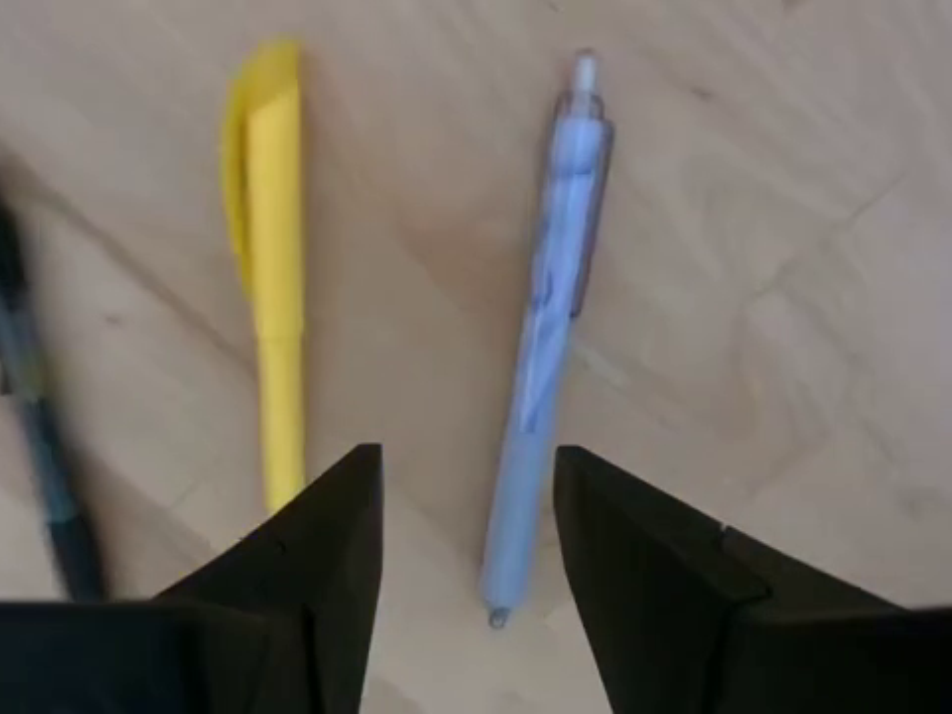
in this photo, which way does the yellow pen seen at [262, 175] have to slide to end up at the blue-capped pen seen at [584, 129]: right or left?
right
Looking at this image, if the gripper moves 3 cm forward, will the fingertips travel beyond the blue-capped pen seen at [584, 129]? (yes/no)
No
Will moving the gripper forward by 9 cm overshoot the yellow pen seen at [262, 175] at the fingertips? (yes/no)
Yes
For the gripper to back away from the yellow pen seen at [262, 175], is the correct image-space direction up or down?
down
